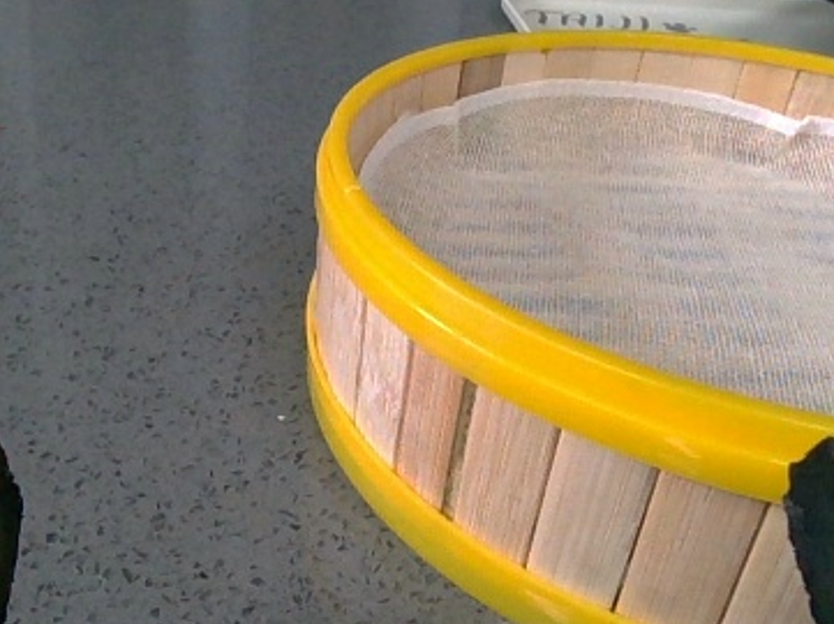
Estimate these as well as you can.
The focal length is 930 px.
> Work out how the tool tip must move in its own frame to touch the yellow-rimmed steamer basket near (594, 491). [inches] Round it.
2 inches right, 2 inches down and 2 inches forward
